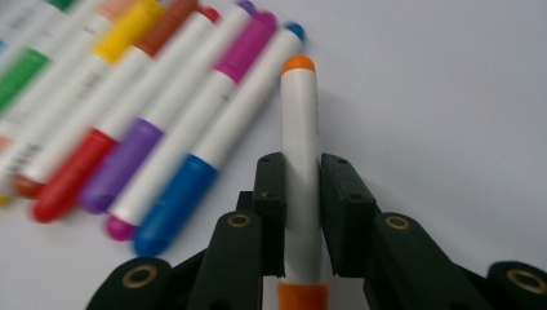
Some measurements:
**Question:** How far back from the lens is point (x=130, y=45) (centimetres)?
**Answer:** The camera is 15.5cm from point (x=130, y=45).

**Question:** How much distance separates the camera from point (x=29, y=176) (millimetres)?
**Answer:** Somewhere near 129mm.

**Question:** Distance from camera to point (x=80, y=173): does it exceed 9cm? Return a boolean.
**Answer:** true

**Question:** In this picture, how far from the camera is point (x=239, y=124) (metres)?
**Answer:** Maybe 0.137m.

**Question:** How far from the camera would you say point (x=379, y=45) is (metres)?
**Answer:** Looks like 0.160m.

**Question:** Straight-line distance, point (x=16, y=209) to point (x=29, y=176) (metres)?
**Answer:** Estimated: 0.024m.

